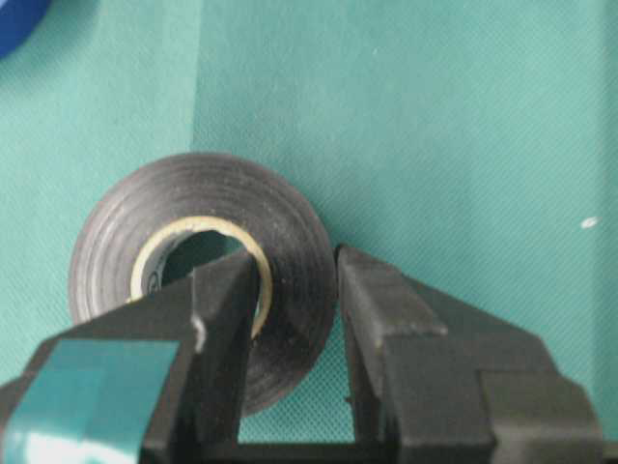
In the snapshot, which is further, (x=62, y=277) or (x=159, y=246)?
(x=62, y=277)

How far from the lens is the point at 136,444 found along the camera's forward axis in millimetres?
76

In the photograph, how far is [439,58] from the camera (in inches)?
7.56

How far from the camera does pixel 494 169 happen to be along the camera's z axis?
0.19m

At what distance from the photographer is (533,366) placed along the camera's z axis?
0.08m

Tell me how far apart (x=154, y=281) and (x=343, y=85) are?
83 millimetres

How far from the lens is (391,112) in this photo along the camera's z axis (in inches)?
7.52

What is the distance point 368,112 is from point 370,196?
26 mm

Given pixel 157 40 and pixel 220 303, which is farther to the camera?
pixel 157 40

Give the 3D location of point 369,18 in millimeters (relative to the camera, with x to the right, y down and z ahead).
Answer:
(20, -69, 194)

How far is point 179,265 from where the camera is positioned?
18.0 cm

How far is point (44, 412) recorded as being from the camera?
0.249ft

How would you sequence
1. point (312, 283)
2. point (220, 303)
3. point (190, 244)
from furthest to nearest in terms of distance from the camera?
point (190, 244) > point (312, 283) > point (220, 303)

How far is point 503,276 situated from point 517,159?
0.04 meters

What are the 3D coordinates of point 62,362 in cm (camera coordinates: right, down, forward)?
(-3.1, 1.6, 8.1)

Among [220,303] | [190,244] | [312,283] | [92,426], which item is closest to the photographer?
[92,426]

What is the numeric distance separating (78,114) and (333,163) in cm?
8.1

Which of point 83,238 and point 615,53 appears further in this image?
point 615,53

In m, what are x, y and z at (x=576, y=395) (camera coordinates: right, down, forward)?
(0.035, 0.020, 0.080)

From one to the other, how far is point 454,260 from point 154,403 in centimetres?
12.6

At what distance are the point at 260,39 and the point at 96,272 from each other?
91 mm

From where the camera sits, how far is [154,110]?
19.4cm

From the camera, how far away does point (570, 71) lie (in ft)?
0.62
